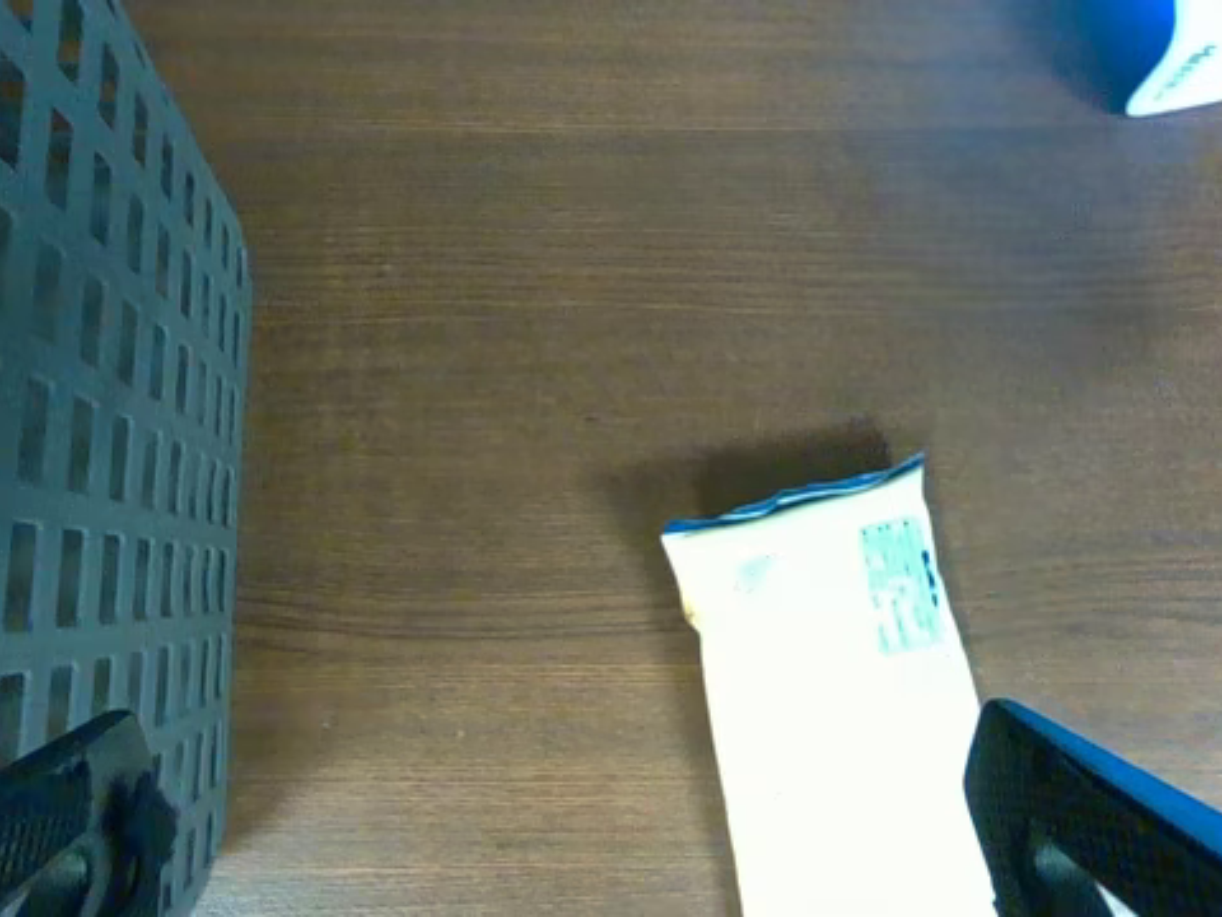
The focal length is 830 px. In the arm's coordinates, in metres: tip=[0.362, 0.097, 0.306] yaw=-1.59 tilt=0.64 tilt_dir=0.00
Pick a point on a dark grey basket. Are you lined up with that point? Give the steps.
Dark grey basket: at (29, 612)
Spot straight below the gripper: (574, 647)
Gap right in the picture: about -0.140 m
Gap up in the picture: about 0.014 m
Picture right, in the arm's axes = (cos(yaw), sin(yaw)) = (cos(-1.59), sin(-1.59)) = (-0.019, -1.000)
Picture up, in the arm's axes = (-sin(yaw), cos(yaw)) = (1.000, -0.019)
Move = gap right * picture right + gap up * picture up = -0.140 * (-0.019, -1.000) + 0.014 * (1.000, -0.019) = (0.017, 0.140) m
New position = tip + move = (0.362, 0.097) + (0.017, 0.140) = (0.379, 0.237) m
Length of the move = sqrt(0.017^2 + 0.140^2) = 0.141 m
Lined up (within 0.02 m)? 0.141 >= 0.02, so no
